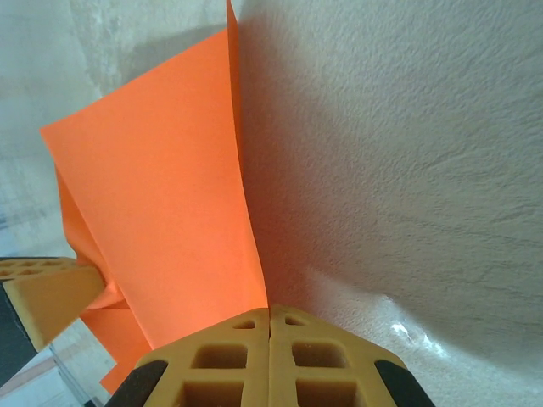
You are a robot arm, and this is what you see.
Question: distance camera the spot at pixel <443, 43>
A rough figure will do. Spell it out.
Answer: seven centimetres

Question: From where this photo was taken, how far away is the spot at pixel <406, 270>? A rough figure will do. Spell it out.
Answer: nine centimetres

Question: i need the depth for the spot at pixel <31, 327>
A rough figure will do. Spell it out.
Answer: fifteen centimetres

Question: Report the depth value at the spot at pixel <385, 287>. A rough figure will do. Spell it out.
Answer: nine centimetres

